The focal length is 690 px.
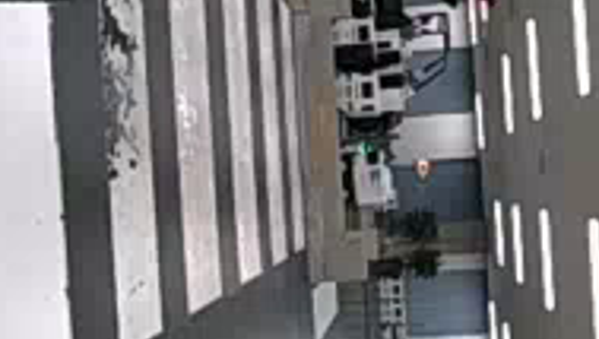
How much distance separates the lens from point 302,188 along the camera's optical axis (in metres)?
6.659

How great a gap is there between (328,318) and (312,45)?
9.846ft

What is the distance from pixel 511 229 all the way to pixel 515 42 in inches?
128.66

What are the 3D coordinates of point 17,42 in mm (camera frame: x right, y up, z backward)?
(-218, 99, -547)

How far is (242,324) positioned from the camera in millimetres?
4052

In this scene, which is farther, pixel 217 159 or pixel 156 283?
pixel 217 159

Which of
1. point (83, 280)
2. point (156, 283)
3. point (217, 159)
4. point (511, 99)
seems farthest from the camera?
point (511, 99)

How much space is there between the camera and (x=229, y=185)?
157.17 inches

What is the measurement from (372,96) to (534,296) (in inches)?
139.94

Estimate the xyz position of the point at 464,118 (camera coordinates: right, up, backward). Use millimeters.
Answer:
(3139, 961, -12945)

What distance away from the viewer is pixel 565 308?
295.88 inches

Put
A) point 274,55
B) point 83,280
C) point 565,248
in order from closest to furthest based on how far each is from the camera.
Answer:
1. point 83,280
2. point 274,55
3. point 565,248

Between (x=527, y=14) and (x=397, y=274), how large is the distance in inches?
253.57

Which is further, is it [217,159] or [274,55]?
[274,55]

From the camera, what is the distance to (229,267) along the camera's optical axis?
3.871 meters

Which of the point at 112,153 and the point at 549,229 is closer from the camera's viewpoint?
the point at 112,153

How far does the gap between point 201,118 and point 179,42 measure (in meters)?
0.428

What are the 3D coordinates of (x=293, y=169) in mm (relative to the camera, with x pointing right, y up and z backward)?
(-45, -2, -6113)

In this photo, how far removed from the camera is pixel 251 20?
4853 millimetres

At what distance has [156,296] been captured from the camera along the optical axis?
2.790 metres

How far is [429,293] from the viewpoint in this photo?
44.076 ft

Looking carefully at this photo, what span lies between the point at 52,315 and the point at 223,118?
11.156ft

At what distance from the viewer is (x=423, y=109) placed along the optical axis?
13.073m
